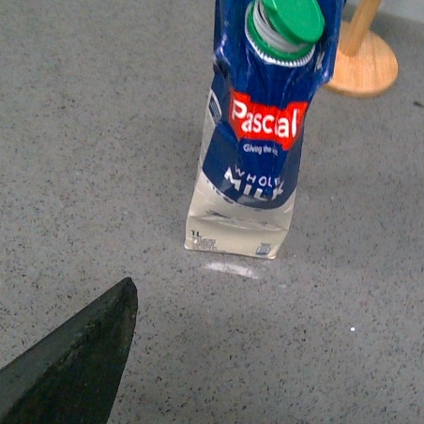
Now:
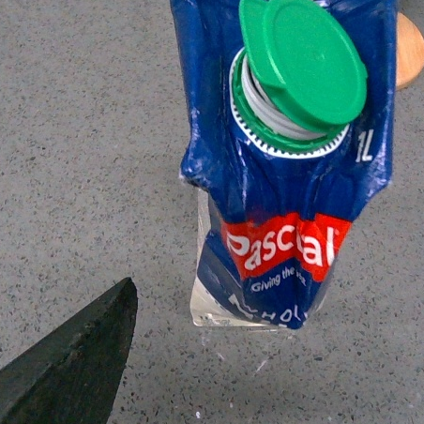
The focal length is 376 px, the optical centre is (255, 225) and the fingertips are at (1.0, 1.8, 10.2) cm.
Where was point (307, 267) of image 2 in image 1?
[279, 140]
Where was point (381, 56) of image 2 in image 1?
[333, 13]
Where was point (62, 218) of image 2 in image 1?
[84, 155]
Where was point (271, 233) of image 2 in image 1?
[259, 115]
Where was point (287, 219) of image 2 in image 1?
[270, 110]
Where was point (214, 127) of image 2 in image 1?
[235, 36]
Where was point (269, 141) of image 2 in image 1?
[265, 50]
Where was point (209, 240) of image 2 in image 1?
[218, 126]
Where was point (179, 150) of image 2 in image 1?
[186, 117]
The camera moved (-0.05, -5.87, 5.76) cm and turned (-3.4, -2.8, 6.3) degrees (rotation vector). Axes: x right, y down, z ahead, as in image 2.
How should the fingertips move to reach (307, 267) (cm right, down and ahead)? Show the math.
Same point in image 1: (279, 140)
Lens distortion: small
Without the rotation = (279, 140) rotated by (3.4, 2.8, -6.3) degrees = (287, 113)
Disparity in y = 113 - 267 = -154 px
Pixels from centre = 113 - 225 = -112 px
Depth = (focal length · move down - pixels from centre · move ahead) / disparity = (376 · (-5.87) - (-112) · 5.76) / (-154) = (-2207.12 - (-645.12)) / (-154) = -1562 / (-154) = 10.1 cm
Right of the camera = (x - centre x) · depth / focal length = (307 - 255) · 10.1 / 376 = 1.4 cm
Down from the camera = (y - centre y) · depth / focal length = (267 - 225) · 10.1 / 376 = 1.1 cm
Offset = (right, down, depth) - fingertips = (1.4, 1.1, 10.1) - (1.0, 1.8, 10.2) = (0.4, -0.7, -0.1) cm
Between the fingers? yes
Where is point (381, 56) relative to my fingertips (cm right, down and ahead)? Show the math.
Same point in image 1: (333, 13)
Lens distortion: small
Without the rotation = (333, 13) rotated by (3.4, 2.8, -6.3) degrees = (329, -29)
Disparity in y = -29 - 56 = -85 px
Pixels from centre = -29 - 225 = -254 px
Depth = (focal length · move down - pixels from centre · move ahead) / disparity = (376 · (-5.87) - (-254) · 5.76) / (-85) = (-2207.12 - (-1463.04)) / (-85) = -744.08 / (-85) = 8.8 cm
Right of the camera = (x - centre x) · depth / focal length = (381 - 255) · 8.8 / 376 = 2.9 cm
Down from the camera = (y - centre y) · depth / focal length = (56 - 225) · 8.8 / 376 = -4.0 cm
Offset = (right, down, depth) - fingertips = (2.9, -4.0, 8.8) - (1.0, 1.8, 10.2) = (1.9, -5.8, -1.4) cm
Between the fingers? no
